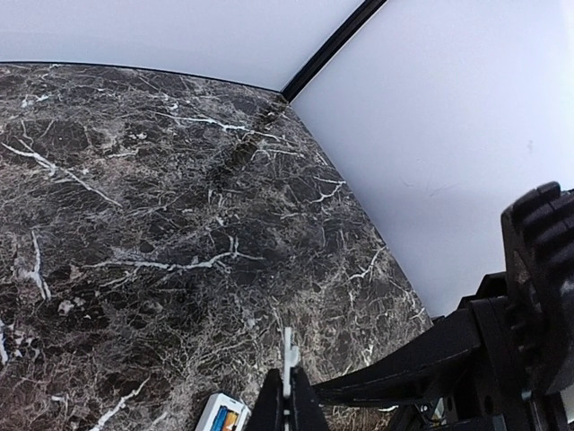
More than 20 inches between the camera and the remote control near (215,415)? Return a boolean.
False
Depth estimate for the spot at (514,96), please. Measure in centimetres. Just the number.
49.5
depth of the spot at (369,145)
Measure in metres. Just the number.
0.734
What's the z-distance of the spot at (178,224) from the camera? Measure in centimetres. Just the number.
35.4
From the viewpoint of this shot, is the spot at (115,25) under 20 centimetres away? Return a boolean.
False
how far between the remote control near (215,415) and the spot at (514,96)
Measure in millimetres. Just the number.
760
